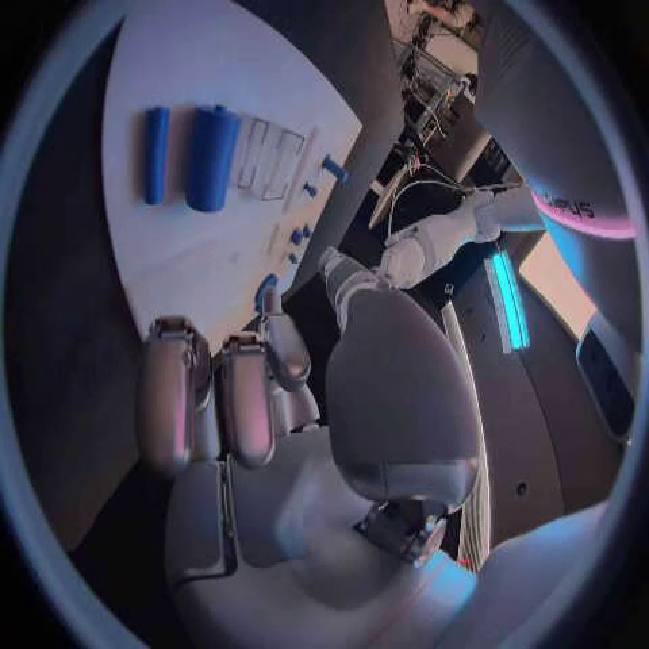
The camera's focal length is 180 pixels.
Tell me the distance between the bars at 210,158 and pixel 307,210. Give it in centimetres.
25.4 cm
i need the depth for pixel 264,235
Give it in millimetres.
256 mm
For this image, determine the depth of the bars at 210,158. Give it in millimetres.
88 mm
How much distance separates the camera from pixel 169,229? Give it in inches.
4.5 in
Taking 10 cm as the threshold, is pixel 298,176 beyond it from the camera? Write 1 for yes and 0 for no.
1
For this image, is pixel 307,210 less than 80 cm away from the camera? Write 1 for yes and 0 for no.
1
